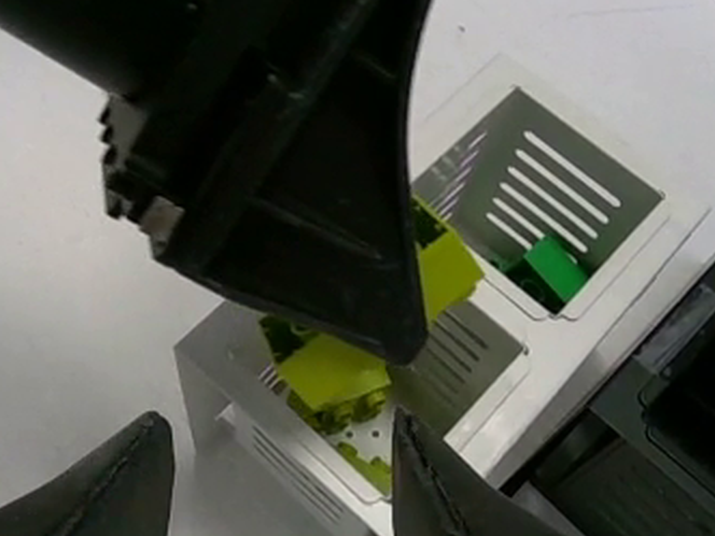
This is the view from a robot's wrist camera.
the point at (20, 224) depth (meters): 0.448
which nearer the point at (595, 9) vs the point at (190, 504): point at (190, 504)
the point at (141, 138) camera distance (meters): 0.178
camera range to the point at (235, 298) (meters): 0.200
Distance (the point at (138, 5), the point at (151, 115)) (meters): 0.023
the point at (138, 5) distance from lens (meters): 0.177
the point at (151, 115) depth from viewpoint (meters): 0.177
